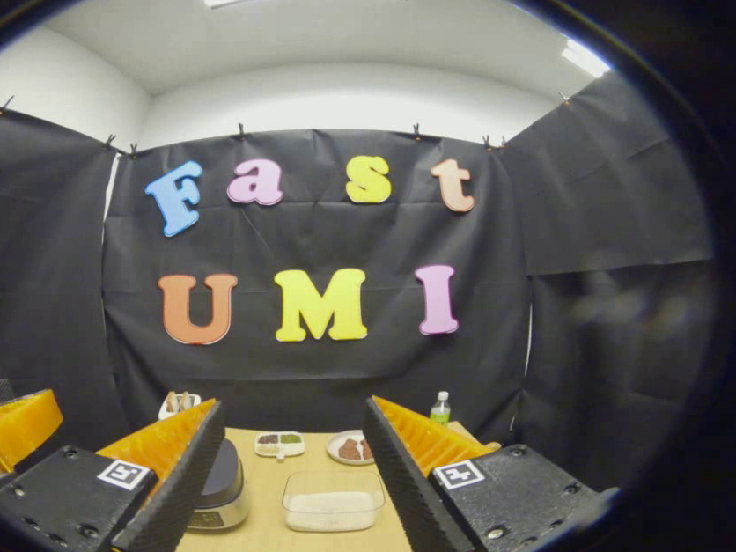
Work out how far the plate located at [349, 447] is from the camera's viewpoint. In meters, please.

0.760 m.

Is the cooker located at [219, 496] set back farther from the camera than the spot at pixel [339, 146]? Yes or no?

No.

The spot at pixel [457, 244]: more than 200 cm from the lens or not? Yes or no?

No.

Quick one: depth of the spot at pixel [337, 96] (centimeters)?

Maybe 156.9 cm.

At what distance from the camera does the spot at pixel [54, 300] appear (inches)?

Estimated at 20.9 in.

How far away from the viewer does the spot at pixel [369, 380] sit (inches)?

The spot at pixel [369, 380] sits about 41.7 in away.

